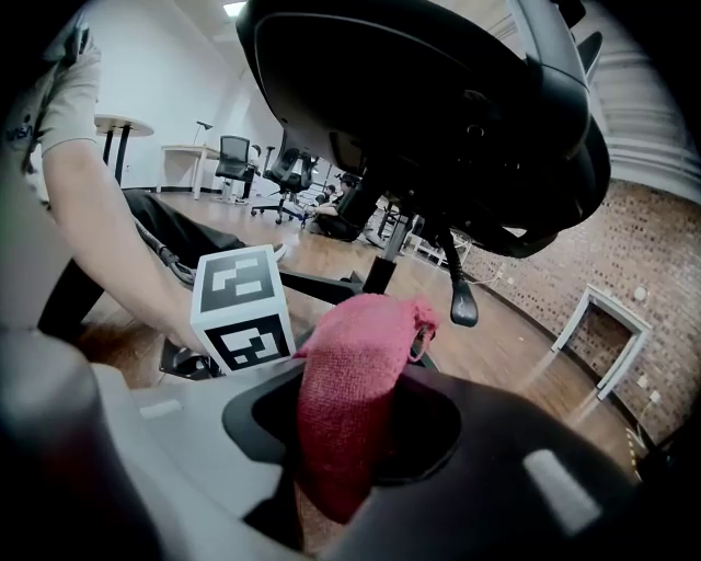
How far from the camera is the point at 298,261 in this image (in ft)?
2.965

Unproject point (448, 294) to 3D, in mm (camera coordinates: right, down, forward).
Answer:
(893, 151, 1321)

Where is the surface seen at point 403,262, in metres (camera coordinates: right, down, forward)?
(0.681, -0.176, 1.926)

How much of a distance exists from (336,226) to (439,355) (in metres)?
1.572

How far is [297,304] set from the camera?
0.542 meters

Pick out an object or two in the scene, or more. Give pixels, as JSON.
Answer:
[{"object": "red cloth", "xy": [362, 339]}]

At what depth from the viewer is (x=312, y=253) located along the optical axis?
111.1 cm

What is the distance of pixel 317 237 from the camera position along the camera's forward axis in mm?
1628

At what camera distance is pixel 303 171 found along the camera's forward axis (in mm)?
1562

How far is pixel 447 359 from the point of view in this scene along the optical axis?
1.682 feet

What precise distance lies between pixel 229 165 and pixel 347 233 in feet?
6.831

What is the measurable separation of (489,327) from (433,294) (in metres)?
0.474

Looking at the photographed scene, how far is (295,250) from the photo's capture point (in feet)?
3.518

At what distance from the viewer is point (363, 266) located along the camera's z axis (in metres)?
1.203
